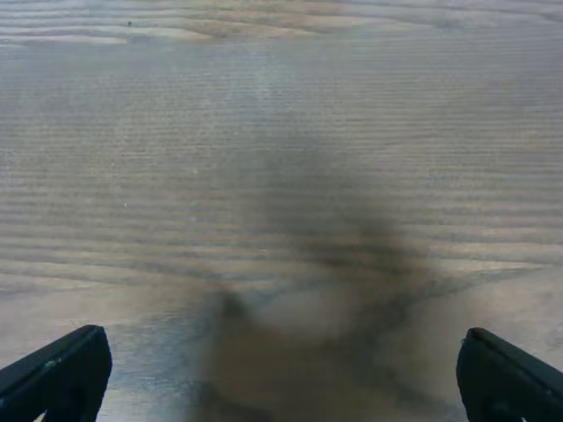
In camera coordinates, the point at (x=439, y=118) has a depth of 23 centimetres.
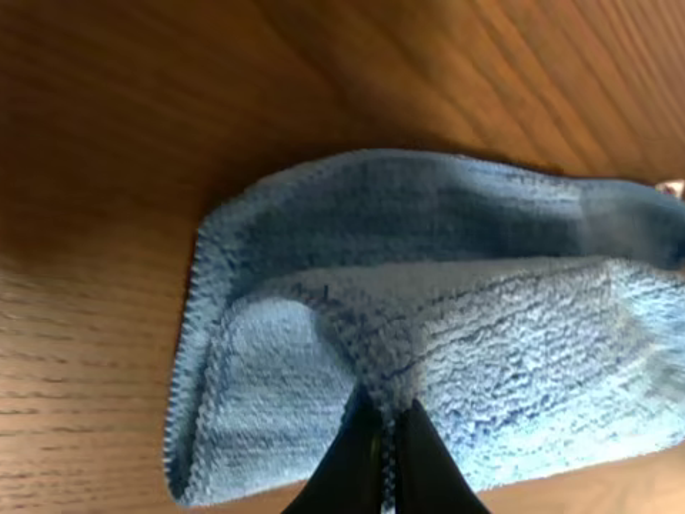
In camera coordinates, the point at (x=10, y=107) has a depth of 9 centimetres.
